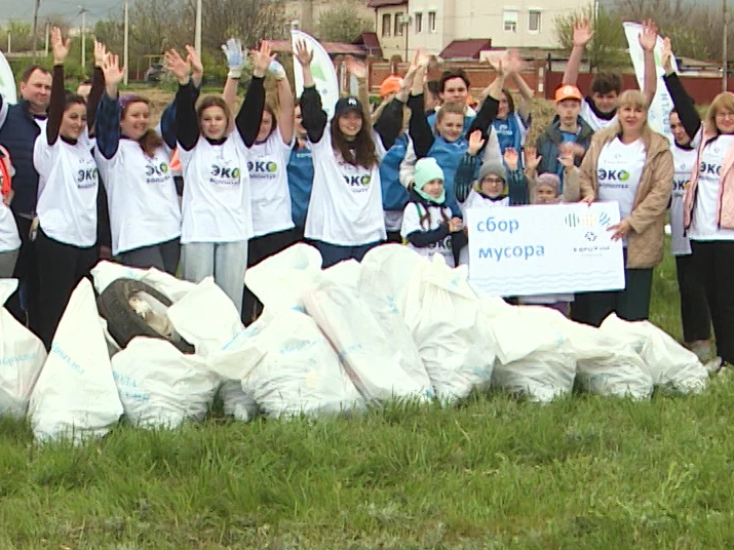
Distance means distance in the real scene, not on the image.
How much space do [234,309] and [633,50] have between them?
148 inches

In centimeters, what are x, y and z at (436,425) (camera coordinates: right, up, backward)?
(30, -66, -659)

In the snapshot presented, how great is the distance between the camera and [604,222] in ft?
28.9

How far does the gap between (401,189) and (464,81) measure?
78 cm

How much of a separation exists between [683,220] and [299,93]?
2.37 metres

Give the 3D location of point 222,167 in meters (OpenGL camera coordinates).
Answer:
(-0.82, 0.61, -8.34)

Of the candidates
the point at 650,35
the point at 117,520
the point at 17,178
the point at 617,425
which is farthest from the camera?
the point at 650,35

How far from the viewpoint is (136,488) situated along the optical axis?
5.63 metres

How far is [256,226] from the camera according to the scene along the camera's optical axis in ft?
28.9

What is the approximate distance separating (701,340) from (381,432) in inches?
131

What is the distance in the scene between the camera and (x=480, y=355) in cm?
735

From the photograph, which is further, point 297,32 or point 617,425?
point 297,32

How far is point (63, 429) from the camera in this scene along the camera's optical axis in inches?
249

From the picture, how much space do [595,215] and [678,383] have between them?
1.46m

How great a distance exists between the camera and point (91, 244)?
8.04 m

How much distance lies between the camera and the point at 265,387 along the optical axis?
678cm

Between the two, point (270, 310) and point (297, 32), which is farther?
point (297, 32)

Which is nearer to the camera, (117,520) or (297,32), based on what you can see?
(117,520)

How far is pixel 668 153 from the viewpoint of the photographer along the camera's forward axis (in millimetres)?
8732

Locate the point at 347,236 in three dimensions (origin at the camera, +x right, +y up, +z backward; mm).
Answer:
(-123, 233, -8936)

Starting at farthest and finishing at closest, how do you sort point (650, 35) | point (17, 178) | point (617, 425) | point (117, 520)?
point (650, 35) > point (17, 178) > point (617, 425) > point (117, 520)

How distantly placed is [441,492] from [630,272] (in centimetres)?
365

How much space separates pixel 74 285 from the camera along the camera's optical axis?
803cm
